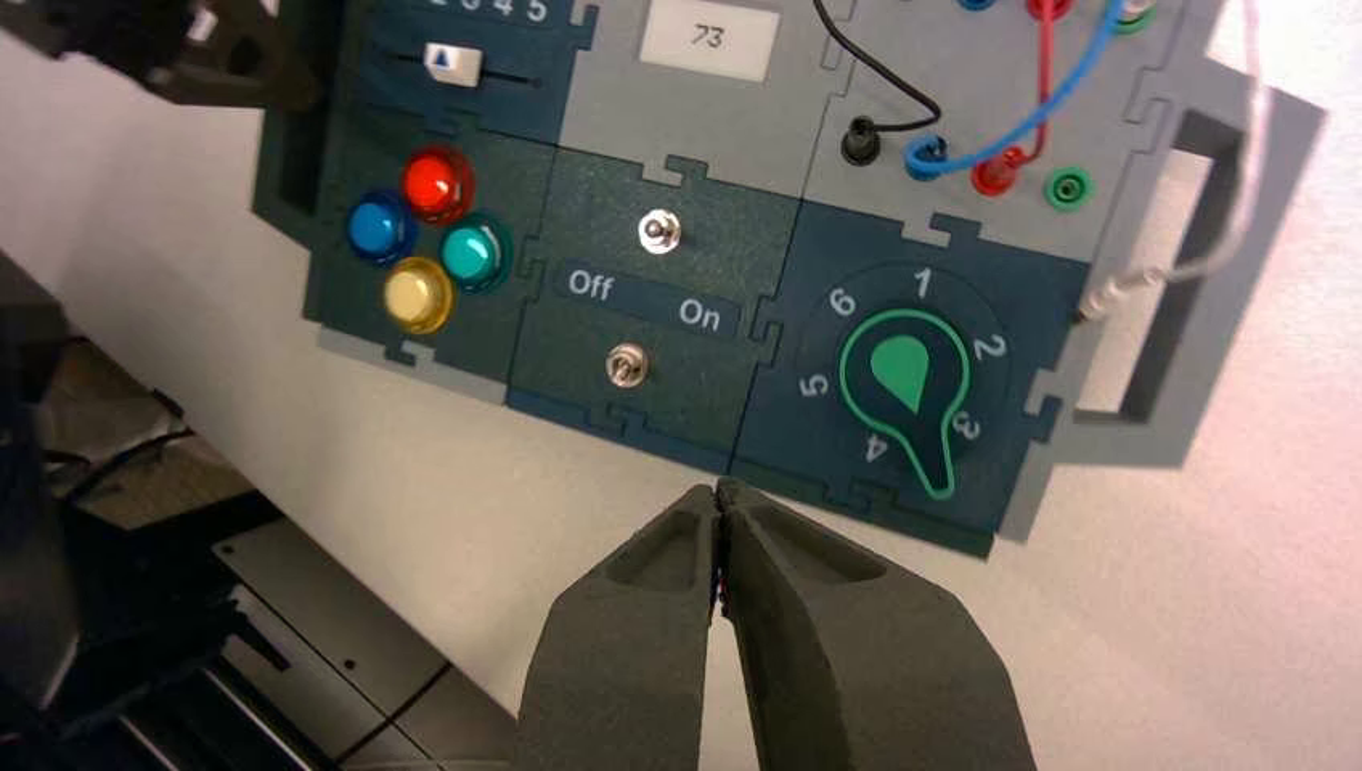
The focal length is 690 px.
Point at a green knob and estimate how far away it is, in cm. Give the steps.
Location: (908, 378)
Edges: (842, 391), (959, 408)
Size in the image = √((959 - 842)² + (408 - 391)²) = 118 px
True size ≈ 3.8 cm
Distance from the camera = focal length · true size / size in the image = 690 · 3.8 / 118 = 22.2 cm
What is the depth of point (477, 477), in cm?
40.1
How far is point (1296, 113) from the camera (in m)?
0.206
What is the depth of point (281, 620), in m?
0.551
